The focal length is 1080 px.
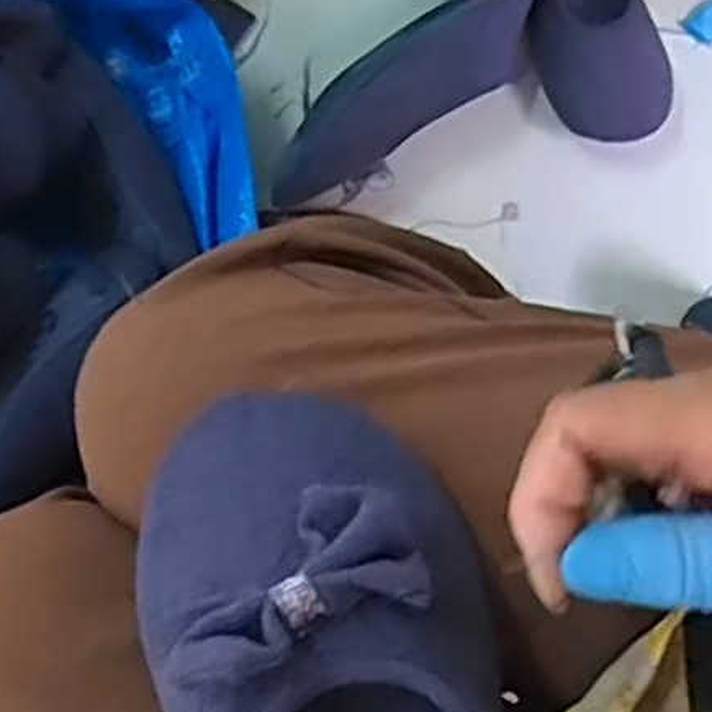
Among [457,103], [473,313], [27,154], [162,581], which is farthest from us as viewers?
[457,103]

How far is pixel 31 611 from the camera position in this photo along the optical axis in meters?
0.344

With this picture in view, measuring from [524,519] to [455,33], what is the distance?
1.983 ft

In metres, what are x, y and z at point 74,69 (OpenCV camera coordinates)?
(-0.206, -0.209, 0.789)

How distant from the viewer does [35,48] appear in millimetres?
772

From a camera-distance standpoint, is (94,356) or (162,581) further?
(94,356)

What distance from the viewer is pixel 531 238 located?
0.845m

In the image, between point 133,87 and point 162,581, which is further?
point 133,87

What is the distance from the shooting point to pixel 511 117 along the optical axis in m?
0.850

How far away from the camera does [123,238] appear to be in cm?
76.9

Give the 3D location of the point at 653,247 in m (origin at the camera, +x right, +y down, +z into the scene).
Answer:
(0.235, -0.085, 0.841)

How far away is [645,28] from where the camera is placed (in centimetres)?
82.9

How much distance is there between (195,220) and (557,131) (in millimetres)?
292

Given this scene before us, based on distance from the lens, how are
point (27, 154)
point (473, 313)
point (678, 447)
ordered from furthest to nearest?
point (27, 154), point (473, 313), point (678, 447)

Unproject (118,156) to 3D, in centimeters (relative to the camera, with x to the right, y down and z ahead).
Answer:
(-17.2, -14.5, 78.6)

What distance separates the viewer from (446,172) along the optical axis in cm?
84.9

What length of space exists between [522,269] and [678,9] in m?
0.252

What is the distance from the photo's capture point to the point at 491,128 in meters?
0.849

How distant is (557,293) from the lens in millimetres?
844

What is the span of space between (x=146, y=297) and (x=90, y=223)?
0.405 meters

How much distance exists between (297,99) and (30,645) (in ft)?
1.994

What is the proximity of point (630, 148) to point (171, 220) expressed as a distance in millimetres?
361
